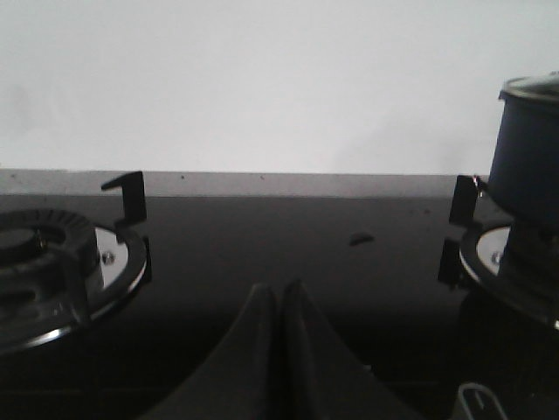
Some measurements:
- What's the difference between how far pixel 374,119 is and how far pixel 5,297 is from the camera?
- 27.7 cm
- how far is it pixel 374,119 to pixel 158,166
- 28.8 cm
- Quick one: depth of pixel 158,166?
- 56.6 cm
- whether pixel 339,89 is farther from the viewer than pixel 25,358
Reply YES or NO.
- YES
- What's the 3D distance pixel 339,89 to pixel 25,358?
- 42.7 cm
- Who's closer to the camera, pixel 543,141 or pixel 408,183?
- pixel 543,141
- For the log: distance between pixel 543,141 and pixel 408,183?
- 28.2 cm
